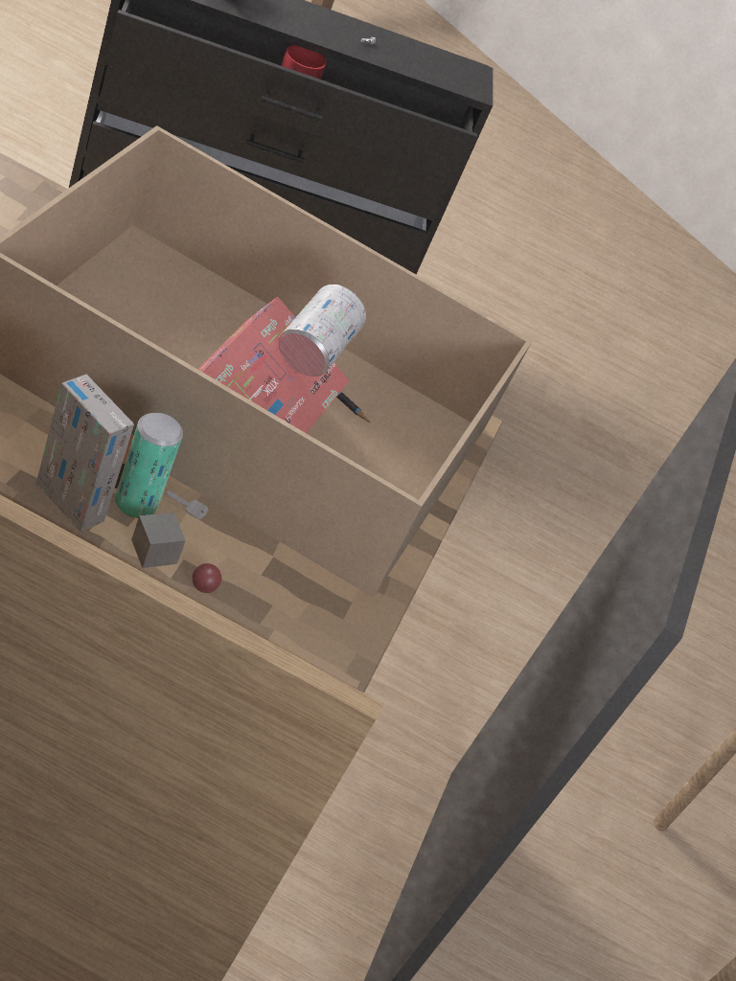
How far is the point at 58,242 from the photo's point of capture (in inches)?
73.78

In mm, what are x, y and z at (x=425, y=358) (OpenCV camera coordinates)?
(80, -185, 2014)

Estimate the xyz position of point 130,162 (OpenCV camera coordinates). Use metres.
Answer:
(-0.323, -0.447, 1.952)

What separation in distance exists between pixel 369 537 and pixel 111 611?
50.9 centimetres

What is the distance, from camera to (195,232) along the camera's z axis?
2.054m

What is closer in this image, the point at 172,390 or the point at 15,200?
the point at 172,390

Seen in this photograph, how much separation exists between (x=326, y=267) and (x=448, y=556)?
1091mm

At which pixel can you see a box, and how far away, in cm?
[83,452], 160.6 cm

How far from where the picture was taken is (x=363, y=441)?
1.940 meters

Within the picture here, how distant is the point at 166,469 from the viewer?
1.664 meters

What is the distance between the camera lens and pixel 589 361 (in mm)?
3610

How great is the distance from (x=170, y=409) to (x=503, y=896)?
117.4 cm

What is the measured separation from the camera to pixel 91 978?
1.650m

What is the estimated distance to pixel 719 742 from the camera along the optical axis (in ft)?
9.388

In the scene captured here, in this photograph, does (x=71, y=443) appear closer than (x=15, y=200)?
Yes

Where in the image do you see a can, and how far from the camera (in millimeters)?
[322, 330], 1805 millimeters

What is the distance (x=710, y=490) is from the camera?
1602 millimetres

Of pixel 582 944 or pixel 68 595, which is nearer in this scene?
pixel 68 595

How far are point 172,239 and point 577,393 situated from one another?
1635 mm
